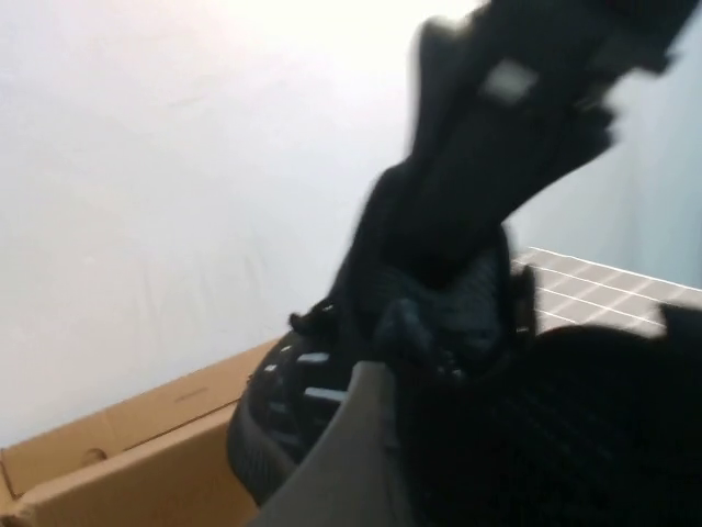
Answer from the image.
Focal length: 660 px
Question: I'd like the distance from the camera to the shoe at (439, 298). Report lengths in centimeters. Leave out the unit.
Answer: 17.2

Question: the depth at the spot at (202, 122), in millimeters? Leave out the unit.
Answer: 599

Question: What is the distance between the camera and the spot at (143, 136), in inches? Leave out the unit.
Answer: 22.4

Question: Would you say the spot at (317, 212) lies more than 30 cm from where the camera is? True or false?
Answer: True

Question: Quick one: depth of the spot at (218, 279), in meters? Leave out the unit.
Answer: 0.646

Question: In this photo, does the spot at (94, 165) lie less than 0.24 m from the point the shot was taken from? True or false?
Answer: False

